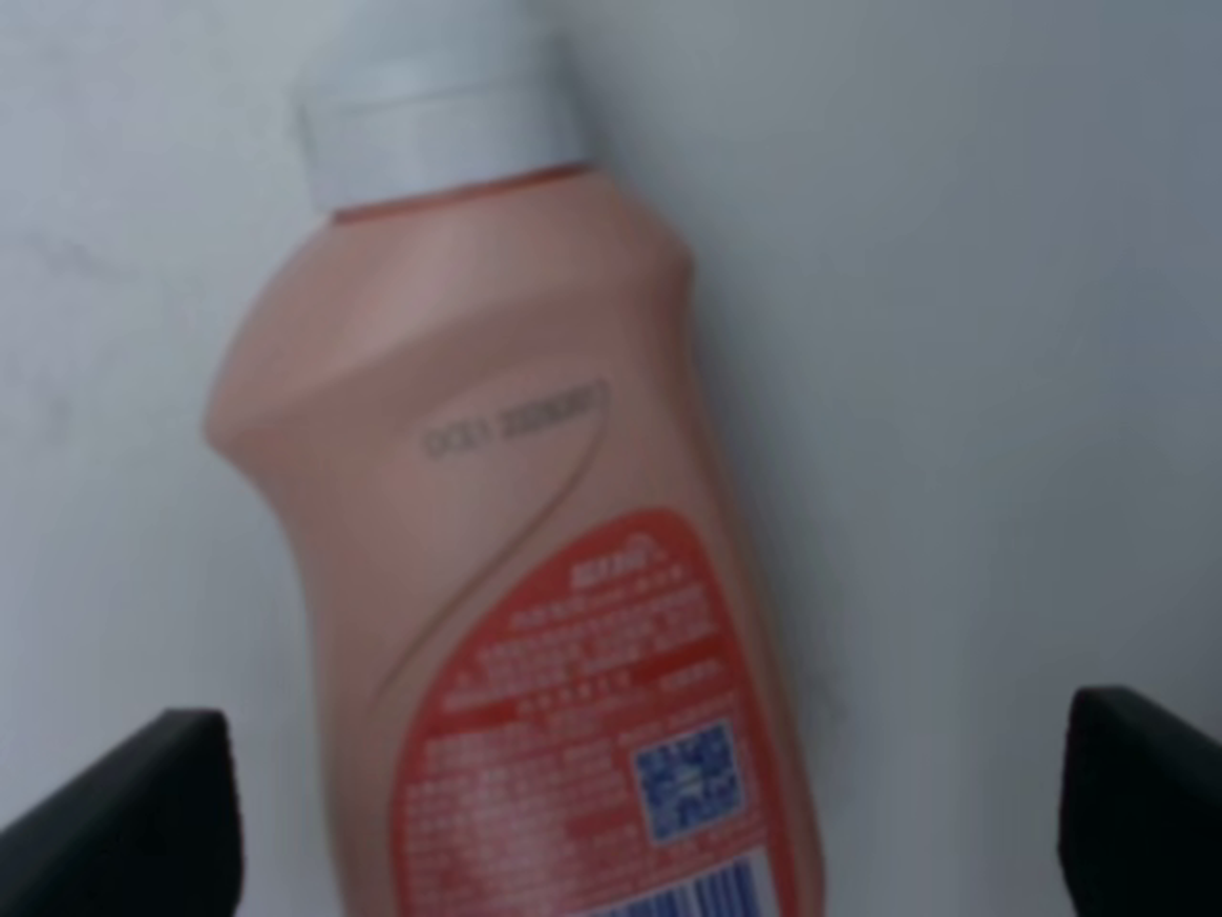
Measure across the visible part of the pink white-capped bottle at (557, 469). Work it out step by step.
True size ≈ 4.5 cm
Edge pixels: (285, 534), (711, 434)
Size in pixels = sqrt((711 - 285)^2 + (534 - 434)^2) = 438 px
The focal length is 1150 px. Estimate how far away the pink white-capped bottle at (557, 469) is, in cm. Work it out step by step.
Depth = focal length * true size / size in pixels = 1150 * 4.5 / 438 = 11.8 cm
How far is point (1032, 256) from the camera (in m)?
0.140
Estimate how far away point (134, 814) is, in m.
0.098
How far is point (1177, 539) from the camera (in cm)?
15.6
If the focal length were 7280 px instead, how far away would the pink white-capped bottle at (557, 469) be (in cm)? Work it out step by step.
Depth = focal length * true size / size in pixels = 7280 * 4.5 / 438 = 74.8 cm
